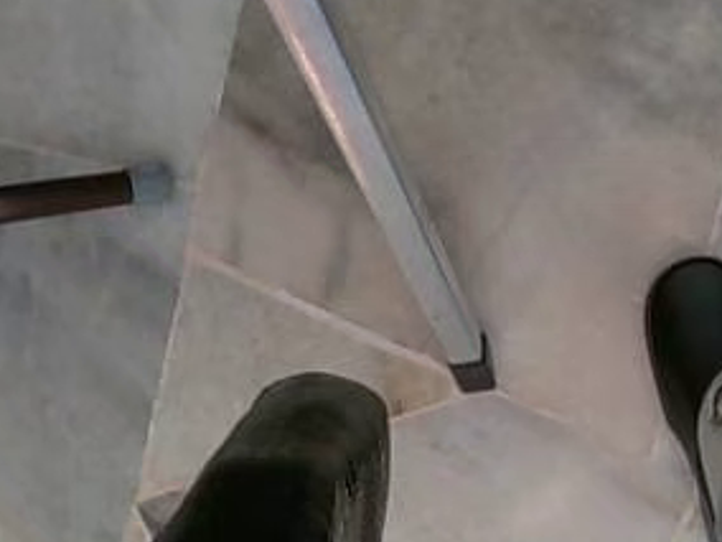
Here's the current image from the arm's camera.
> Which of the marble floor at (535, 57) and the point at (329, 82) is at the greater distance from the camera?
The marble floor
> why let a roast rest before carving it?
Resting helps the meat hold on to its juices when it's cut.
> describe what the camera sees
A silver metal leg with a dark end cap stands on a stone-tiled floor, with the end of a brown rod at the left and dark gripper fingers at the bottom and right.
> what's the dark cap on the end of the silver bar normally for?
It protects the surface underneath from scratches and helps stop slipping.
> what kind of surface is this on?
Stone tile floor
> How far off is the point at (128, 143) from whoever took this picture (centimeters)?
Approx. 68.4 cm
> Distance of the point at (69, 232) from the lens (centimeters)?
Approx. 69.7 cm
